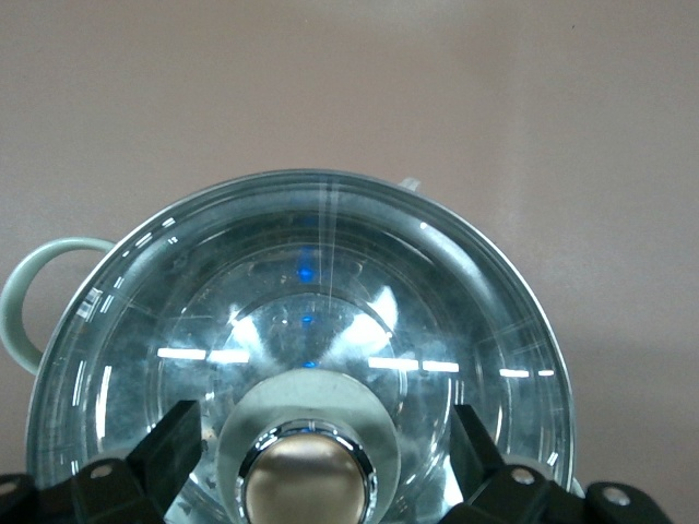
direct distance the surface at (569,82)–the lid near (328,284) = 29.8 cm
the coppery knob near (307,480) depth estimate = 13.1 cm
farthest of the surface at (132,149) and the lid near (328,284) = The surface at (132,149)
